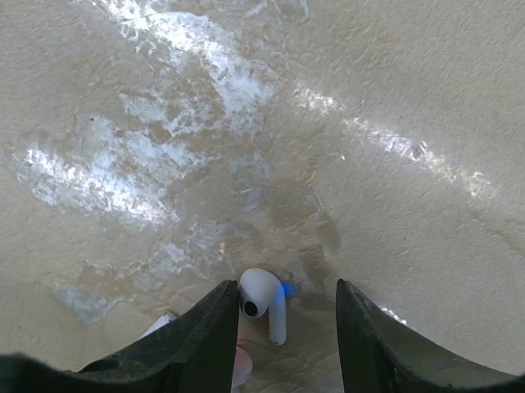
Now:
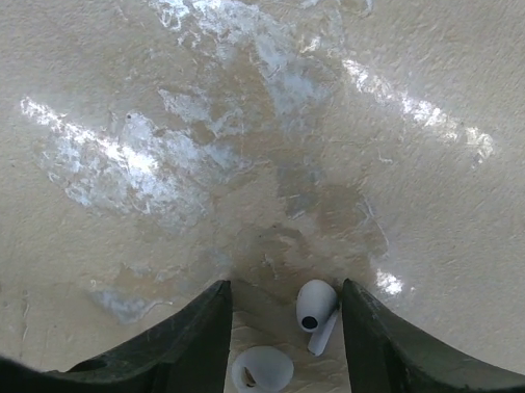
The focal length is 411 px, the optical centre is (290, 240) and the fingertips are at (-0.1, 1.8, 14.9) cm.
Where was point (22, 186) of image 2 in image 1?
out of view
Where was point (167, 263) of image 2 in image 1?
[128, 260]
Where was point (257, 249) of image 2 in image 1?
[213, 243]
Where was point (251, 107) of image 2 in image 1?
[203, 107]
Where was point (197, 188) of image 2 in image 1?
[155, 185]
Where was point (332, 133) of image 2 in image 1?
[279, 129]
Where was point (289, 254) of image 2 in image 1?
[245, 248]
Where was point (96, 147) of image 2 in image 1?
[61, 148]
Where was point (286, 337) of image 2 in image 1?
[246, 334]
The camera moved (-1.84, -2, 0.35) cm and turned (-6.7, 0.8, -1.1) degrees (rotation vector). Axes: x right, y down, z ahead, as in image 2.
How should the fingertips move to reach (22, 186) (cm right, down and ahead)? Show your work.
In image 1: out of view, so can't triangulate
Estimated depth ≈ 14.1 cm
Right of the camera = (x - centre x) × depth / focal length = (22 - 290) × 14.1 / 411 = -9.2 cm
Down from the camera = (y - centre y) × depth / focal length = (186 - 240) × 14.1 / 411 = -1.9 cm
Offset = (right, down, depth) - fingertips = (-9.2, -1.9, 14.1) - (-0.1, 1.8, 14.9) = (-9.1, -3.7, -0.8) cm
Is that point where the fingertips would close? no
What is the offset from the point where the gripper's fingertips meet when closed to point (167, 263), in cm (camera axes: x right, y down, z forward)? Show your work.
In image 1: (128, 260)
Lens distortion: small
With the camera's turn undone = (128, 260) rotated by (6.7, -0.8, 1.1) degrees = (121, 209)
Parallax in y = 209 - 263 = -54 px
Pixels from centre = 209 - 240 = -31 px
Depth = (focal length × move down - pixels from centre × move ahead) / parallax = (411 × (-2) - (-31) × 0.35) / (-54) = (-822 - (-10.85)) / (-54) = -811.15 / (-54) = 15.0 cm
Right of the camera = (x - centre x) × depth / focal length = (167 - 290) × 15.0 / 411 = -4.5 cm
Down from the camera = (y - centre y) × depth / focal length = (263 - 240) × 15.0 / 411 = 0.8 cm
Offset = (right, down, depth) - fingertips = (-4.5, 0.8, 15.0) - (-0.1, 1.8, 14.9) = (-4.4, -1.0, 0.1) cm
Is that point where the fingertips would close? maybe
